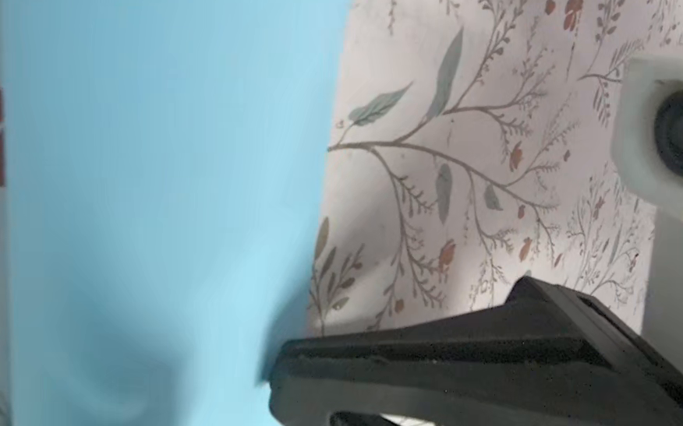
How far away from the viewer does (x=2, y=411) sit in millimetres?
87

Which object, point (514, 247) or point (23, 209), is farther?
point (514, 247)

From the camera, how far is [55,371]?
0.09 m

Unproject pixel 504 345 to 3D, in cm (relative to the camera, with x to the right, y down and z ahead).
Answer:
(3.9, 3.1, 15.1)

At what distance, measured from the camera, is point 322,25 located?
0.13m

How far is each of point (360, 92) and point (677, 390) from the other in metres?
0.10

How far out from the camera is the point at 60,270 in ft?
0.28

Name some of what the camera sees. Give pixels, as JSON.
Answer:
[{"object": "paper", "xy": [159, 93]}]

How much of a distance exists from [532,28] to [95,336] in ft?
0.63

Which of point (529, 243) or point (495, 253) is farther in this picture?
point (529, 243)

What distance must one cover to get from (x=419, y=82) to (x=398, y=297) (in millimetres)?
70

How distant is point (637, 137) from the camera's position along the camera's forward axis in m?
0.14

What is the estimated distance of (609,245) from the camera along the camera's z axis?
402 mm

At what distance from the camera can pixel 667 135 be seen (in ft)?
0.45

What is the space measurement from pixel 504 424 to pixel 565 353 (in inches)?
1.21

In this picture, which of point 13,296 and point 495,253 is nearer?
point 13,296

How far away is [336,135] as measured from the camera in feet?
0.47

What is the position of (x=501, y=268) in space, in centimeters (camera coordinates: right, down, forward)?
(6.7, 2.3, 26.5)
